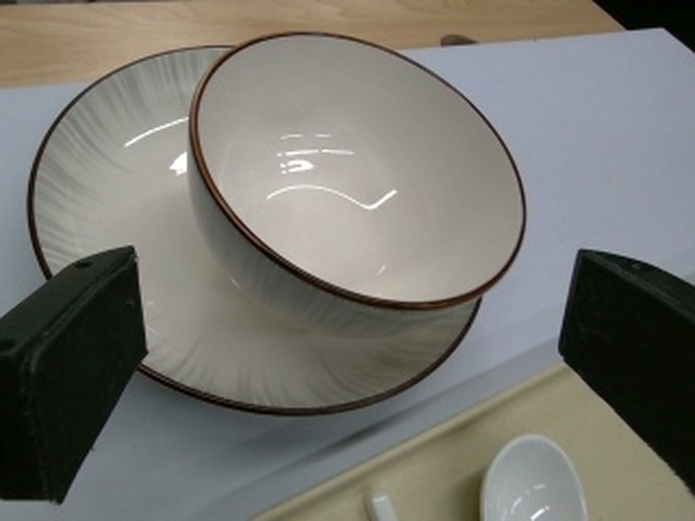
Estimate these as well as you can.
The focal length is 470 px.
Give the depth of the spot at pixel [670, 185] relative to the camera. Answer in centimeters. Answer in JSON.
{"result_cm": 34.5}
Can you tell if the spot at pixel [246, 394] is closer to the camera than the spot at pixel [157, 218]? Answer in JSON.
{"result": true}
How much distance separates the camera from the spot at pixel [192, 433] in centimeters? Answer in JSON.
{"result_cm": 15.7}
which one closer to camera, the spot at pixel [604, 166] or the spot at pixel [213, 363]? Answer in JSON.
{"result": "spot at pixel [213, 363]"}
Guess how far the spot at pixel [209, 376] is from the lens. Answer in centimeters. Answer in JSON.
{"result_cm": 15.1}
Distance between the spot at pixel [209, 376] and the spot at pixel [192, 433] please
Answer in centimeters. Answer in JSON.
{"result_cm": 2.3}
